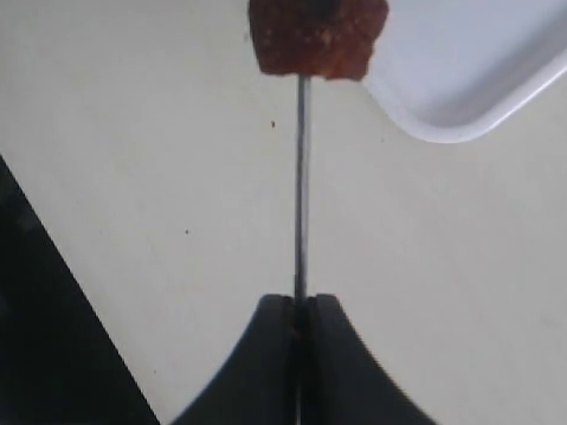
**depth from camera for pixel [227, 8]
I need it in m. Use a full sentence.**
The range from the camera to pixel [227, 8] is 0.294 metres.

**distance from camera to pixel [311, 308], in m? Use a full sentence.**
In camera coordinates, pixel [311, 308] has a depth of 0.110 metres.

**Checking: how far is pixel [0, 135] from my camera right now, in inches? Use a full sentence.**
Measured from the camera, pixel [0, 135] is 15.6 inches away.

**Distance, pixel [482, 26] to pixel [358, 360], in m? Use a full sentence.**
The distance from pixel [482, 26] to pixel [358, 360] is 0.182 metres.

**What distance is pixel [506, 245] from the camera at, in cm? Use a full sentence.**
Pixel [506, 245] is at a depth of 23.6 centimetres.

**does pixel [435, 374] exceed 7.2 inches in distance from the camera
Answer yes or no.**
Yes

